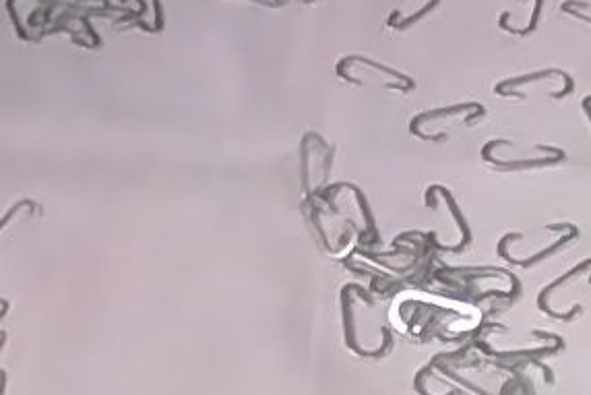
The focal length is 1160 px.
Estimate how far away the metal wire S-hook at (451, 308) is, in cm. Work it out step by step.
Endpoints: (386, 311), (483, 315)
True span ≈ 3.9 cm
Span in pixels = sqrt((483 - 386)^2 + (315 - 311)^2) = 97 px
Depth = focal length * true span / span in pixels = 1160 * 3.9 / 97 = 46.6 cm
